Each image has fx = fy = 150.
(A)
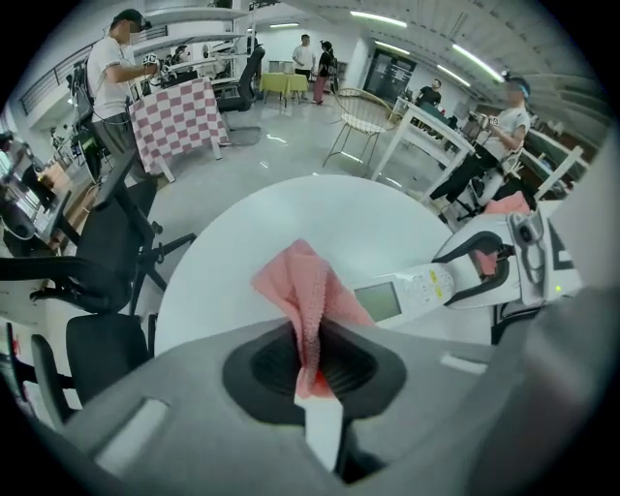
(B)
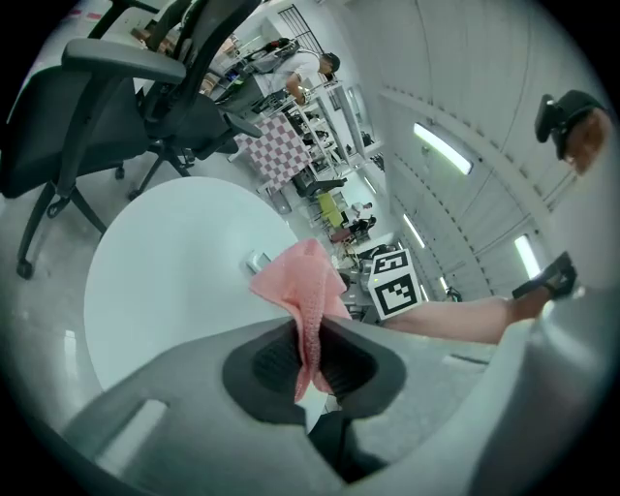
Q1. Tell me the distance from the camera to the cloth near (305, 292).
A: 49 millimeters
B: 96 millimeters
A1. B

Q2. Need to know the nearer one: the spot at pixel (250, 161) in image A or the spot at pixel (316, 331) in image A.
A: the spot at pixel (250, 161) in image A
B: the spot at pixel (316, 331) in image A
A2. B

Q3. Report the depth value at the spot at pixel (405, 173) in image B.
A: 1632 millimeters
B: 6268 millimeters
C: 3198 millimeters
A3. C

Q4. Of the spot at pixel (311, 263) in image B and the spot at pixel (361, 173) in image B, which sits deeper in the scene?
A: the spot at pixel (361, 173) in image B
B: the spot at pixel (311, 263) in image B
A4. A

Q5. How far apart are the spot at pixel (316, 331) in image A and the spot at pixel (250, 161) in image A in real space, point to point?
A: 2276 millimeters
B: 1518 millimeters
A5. B

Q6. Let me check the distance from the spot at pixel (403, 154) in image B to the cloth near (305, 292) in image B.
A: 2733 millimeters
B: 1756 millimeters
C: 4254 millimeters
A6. C

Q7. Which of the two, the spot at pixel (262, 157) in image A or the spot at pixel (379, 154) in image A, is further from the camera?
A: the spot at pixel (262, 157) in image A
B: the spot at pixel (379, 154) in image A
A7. B

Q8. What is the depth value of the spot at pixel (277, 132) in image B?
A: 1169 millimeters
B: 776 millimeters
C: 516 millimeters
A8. A

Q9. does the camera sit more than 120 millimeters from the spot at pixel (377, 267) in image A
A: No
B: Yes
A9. B

